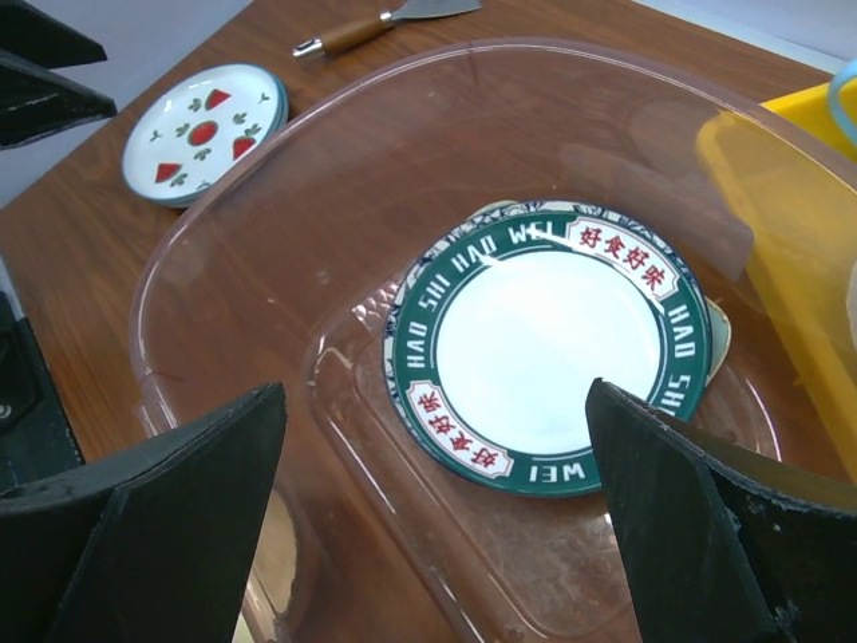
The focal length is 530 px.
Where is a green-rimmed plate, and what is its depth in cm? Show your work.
Pixel: (542, 298)
Opposite edges: (419, 441), (669, 246)
Apparent size = √((669 − 419)² + (441 − 246)²) = 317 px
Actual size ≈ 20.9 cm
Distance from the camera = focal length × actual size ÷ apparent size = 530 × 20.9 ÷ 317 = 34.9 cm
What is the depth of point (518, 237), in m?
0.39
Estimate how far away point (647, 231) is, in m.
0.36
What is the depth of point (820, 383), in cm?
29.0
